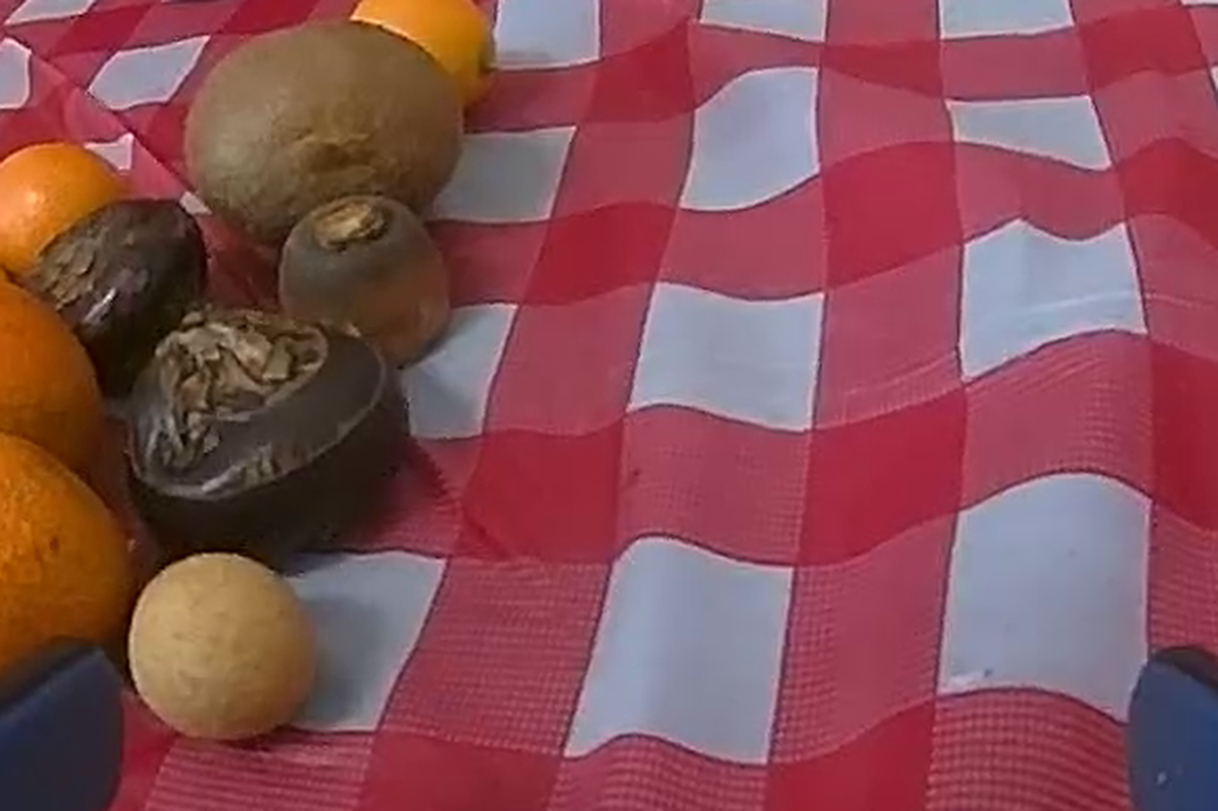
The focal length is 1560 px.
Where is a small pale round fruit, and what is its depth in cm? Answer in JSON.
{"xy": [213, 639], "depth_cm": 20.5}
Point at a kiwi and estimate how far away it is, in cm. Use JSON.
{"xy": [295, 121], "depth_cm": 28.7}
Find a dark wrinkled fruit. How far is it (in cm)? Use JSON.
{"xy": [259, 422], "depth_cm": 23.4}
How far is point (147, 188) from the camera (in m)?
0.352
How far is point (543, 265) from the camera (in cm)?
29.9
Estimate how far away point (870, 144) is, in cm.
29.7
